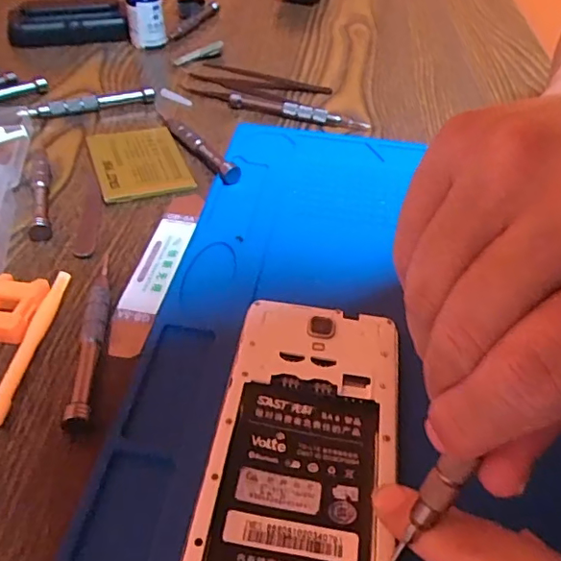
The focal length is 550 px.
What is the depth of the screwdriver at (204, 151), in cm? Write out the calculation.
Opposite edges: (173, 123), (238, 182)
Actual span parallel to the image plane ≈ 5.8 cm
Apparent span = sqrt((238 - 173)^2 + (182 - 123)^2) = 88 px
Depth = focal length * actual span / apparent span = 550 * 5.8 / 88 = 36.2 cm
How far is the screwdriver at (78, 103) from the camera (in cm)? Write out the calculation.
Opposite edges: (19, 115), (156, 93)
Actual span parallel to the image plane ≈ 10.0 cm
Apparent span = sqrt((156 - 19)^2 + (115 - 93)^2) = 139 px
Depth = focal length * actual span / apparent span = 550 * 10.0 / 139 = 39.6 cm
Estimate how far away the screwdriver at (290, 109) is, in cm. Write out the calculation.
Opposite edges: (228, 98), (370, 127)
Actual span parallel to the image plane ≈ 10.8 cm
Apparent span = sqrt((370 - 228)^2 + (127 - 98)^2) = 145 px
Depth = focal length * actual span / apparent span = 550 * 10.8 / 145 = 41.0 cm
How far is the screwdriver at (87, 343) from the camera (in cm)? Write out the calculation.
Opposite edges: (108, 256), (72, 432)
Actual span parallel to the image plane ≈ 8.1 cm
Apparent span = sqrt((108 - 72)^2 + (432 - 256)^2) = 180 px
Depth = focal length * actual span / apparent span = 550 * 8.1 / 180 = 24.8 cm
